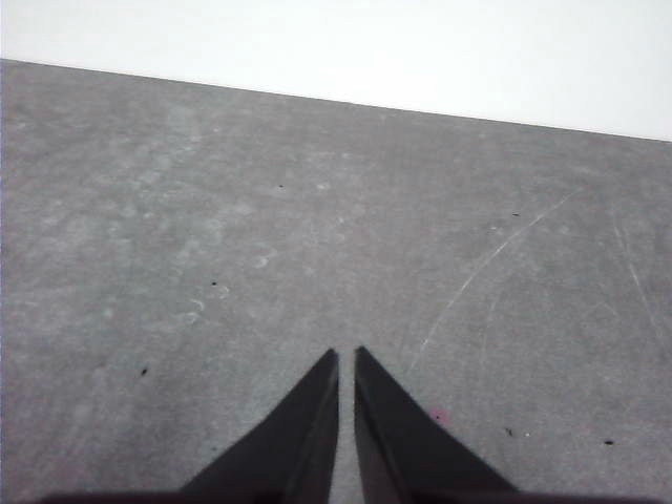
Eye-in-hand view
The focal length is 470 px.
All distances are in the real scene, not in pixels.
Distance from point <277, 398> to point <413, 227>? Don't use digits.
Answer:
twenty-one centimetres
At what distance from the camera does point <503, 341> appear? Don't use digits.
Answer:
thirty-one centimetres
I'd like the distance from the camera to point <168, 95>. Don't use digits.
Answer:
sixty-three centimetres
